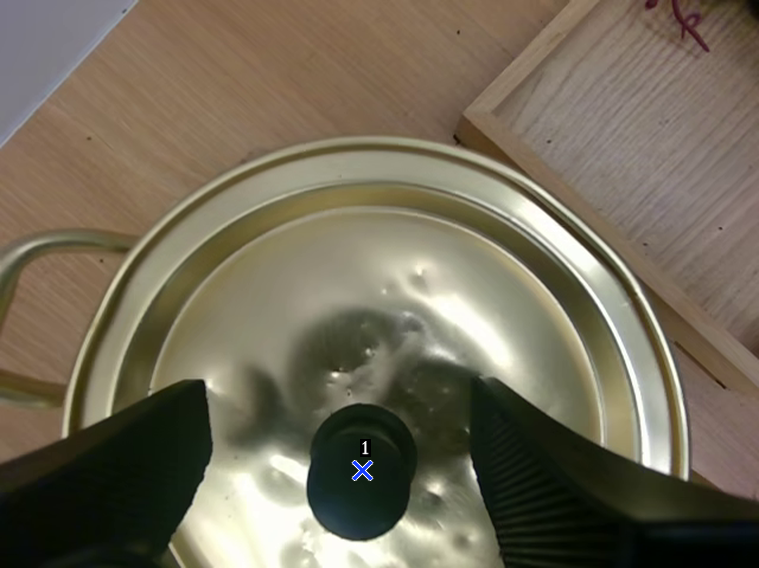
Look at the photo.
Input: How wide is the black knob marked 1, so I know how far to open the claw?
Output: Around 0.022 m
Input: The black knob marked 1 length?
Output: Around 0.032 m
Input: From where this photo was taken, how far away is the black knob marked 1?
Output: Around 0.099 m
